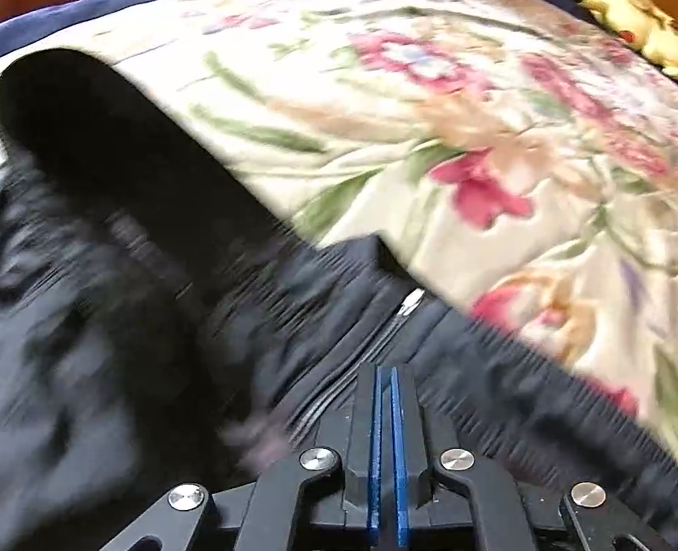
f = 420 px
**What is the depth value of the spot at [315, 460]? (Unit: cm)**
The z-distance from the camera to the spot at [315, 460] is 7.8 cm.

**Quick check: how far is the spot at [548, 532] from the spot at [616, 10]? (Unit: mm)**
Between the spot at [548, 532] and the spot at [616, 10], the distance is 1431 mm.

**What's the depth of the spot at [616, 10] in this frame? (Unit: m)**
The distance from the camera to the spot at [616, 10] is 0.889 m.

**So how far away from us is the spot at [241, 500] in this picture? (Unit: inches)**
The spot at [241, 500] lies at roughly 2.8 in from the camera.

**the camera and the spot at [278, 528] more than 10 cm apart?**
No.

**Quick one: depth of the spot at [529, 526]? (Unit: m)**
The range from the camera to the spot at [529, 526] is 0.055 m.

